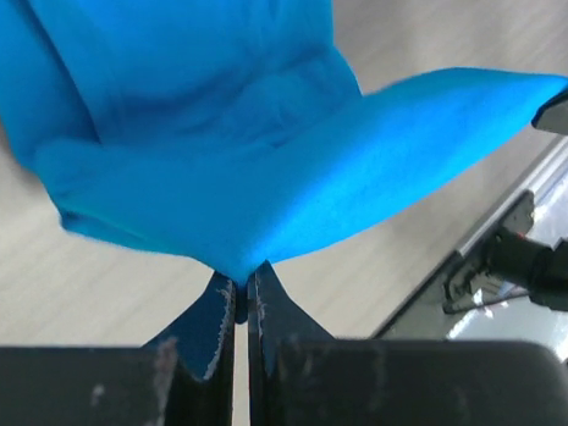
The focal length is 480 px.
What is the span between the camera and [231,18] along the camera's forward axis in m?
0.303

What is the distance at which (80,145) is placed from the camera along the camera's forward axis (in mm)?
255

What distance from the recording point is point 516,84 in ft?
0.714

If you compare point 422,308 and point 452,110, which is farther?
point 422,308

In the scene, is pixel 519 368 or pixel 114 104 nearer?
pixel 519 368

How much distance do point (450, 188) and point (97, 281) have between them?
0.398 m

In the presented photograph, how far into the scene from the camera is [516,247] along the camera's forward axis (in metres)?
0.609

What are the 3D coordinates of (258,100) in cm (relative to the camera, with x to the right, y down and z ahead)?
(-1.7, -7.5, 32.0)

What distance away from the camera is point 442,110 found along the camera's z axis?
19.0cm

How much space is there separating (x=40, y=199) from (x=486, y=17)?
45.7 centimetres

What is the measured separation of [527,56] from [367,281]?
33.2 centimetres

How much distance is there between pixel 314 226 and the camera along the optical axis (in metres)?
0.149

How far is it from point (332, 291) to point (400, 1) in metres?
0.263

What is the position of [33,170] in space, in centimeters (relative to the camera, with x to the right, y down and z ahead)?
(-13.5, -2.3, 25.0)

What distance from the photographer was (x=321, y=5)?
1.127ft

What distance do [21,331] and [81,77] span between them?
153 millimetres

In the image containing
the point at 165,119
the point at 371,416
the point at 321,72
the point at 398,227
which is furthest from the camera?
the point at 398,227

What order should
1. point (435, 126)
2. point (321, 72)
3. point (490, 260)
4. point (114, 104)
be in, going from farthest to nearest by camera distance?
point (490, 260) → point (321, 72) → point (114, 104) → point (435, 126)

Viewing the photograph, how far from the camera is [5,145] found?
24.2cm

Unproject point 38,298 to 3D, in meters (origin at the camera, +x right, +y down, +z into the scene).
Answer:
(-0.147, 0.051, 0.278)

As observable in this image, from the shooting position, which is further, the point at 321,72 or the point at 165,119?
the point at 321,72

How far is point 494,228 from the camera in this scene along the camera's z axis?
62.5cm

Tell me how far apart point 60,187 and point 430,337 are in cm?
50.2
